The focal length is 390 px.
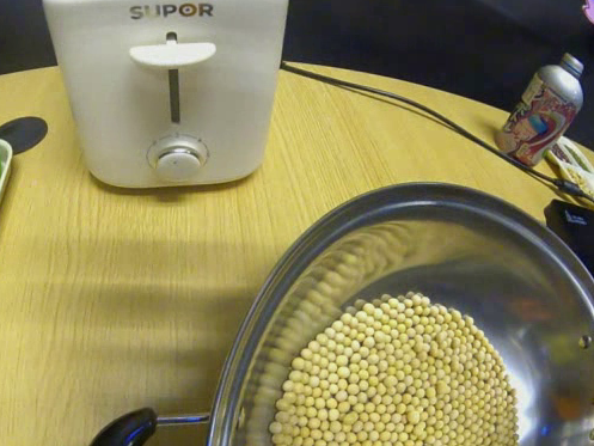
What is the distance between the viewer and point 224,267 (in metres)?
0.218

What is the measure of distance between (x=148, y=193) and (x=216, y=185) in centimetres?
4.7

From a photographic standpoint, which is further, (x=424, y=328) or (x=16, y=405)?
(x=424, y=328)

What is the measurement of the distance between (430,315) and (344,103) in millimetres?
254

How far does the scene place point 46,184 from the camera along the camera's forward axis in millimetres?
224

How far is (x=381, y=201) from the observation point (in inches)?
7.29

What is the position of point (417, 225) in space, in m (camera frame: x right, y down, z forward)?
(0.066, -0.001, 0.202)

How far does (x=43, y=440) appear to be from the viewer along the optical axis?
124 millimetres

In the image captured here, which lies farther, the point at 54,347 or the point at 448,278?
the point at 448,278

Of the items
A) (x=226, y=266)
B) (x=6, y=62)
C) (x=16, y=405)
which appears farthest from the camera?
(x=6, y=62)

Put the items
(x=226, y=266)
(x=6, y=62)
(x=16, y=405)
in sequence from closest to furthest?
1. (x=16, y=405)
2. (x=226, y=266)
3. (x=6, y=62)

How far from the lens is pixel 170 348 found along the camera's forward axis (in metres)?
0.178

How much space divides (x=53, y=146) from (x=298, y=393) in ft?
0.860

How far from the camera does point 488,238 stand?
218 millimetres

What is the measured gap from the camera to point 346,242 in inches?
6.99

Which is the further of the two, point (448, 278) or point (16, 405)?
point (448, 278)

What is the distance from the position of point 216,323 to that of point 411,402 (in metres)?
0.124

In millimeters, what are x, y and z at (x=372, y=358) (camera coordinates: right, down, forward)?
(46, 82, 202)

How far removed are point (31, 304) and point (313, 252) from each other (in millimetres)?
155

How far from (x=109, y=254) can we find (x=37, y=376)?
91mm

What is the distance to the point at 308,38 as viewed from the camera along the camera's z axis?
1.490 feet

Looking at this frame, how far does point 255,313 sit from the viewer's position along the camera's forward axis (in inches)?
5.20

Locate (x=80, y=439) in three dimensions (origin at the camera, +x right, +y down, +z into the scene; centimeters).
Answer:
(-9.8, 11.6, 13.2)
